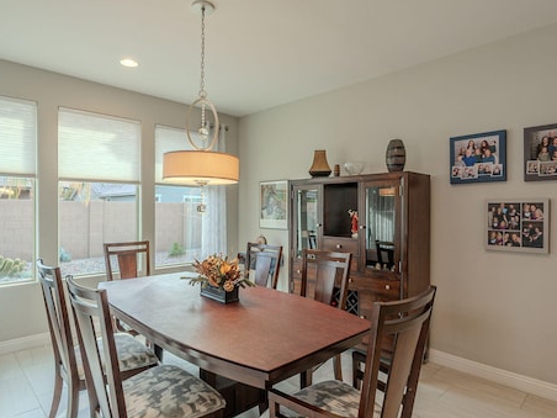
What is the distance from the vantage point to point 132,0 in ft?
7.51

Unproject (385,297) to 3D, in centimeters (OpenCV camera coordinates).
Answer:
(93, 78, 313)

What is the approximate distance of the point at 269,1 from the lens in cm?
234

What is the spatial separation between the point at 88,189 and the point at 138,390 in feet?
9.02

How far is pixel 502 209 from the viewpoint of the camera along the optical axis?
9.56ft

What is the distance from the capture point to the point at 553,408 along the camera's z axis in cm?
259

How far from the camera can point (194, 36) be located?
278 centimetres

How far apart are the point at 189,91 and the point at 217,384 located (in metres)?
3.23

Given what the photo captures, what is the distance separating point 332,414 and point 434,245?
7.94 ft

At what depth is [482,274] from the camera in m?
3.04

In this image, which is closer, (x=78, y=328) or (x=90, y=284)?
(x=78, y=328)

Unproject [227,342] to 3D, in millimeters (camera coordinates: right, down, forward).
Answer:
(-240, 612, 1601)

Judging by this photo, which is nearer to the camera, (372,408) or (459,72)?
(372,408)

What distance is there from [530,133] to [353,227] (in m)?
1.60

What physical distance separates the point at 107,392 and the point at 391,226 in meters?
2.47

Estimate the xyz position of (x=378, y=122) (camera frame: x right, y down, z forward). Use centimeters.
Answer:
(103, -89, 368)

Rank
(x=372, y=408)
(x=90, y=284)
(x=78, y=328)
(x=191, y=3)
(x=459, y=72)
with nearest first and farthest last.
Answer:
(x=372, y=408) → (x=78, y=328) → (x=191, y=3) → (x=459, y=72) → (x=90, y=284)

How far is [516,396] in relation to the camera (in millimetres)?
2745

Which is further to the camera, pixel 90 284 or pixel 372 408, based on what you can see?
pixel 90 284

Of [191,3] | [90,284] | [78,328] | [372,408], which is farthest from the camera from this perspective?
[90,284]

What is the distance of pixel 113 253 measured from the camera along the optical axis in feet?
10.5

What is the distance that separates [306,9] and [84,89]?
2.62 meters

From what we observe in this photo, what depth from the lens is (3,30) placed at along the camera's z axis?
8.63 ft
